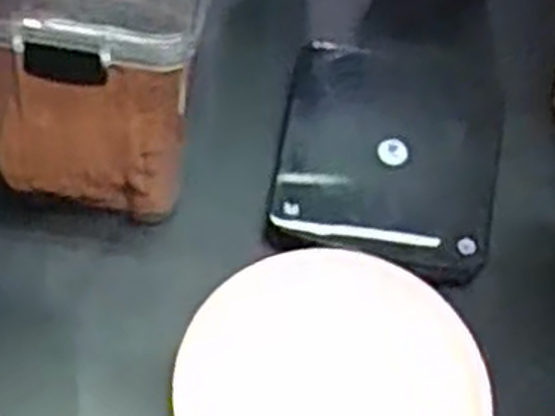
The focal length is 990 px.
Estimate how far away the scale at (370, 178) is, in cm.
55.1
